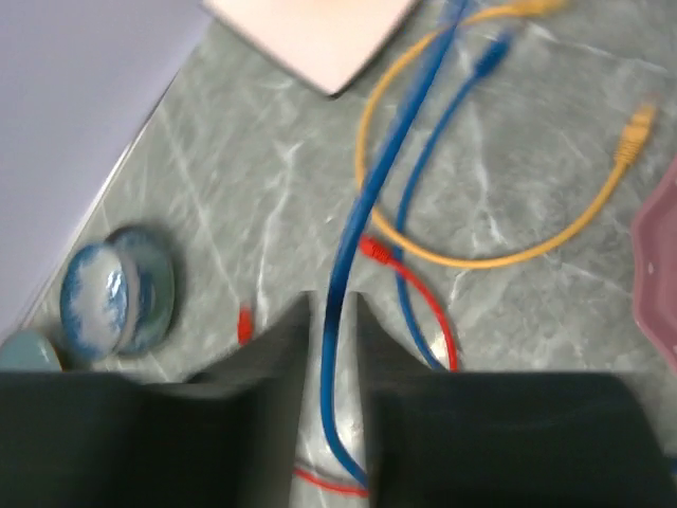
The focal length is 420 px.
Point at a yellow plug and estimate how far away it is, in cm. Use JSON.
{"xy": [638, 129], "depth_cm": 25.1}
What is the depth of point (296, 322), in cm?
11.3
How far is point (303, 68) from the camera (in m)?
0.363
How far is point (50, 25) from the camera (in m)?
0.373
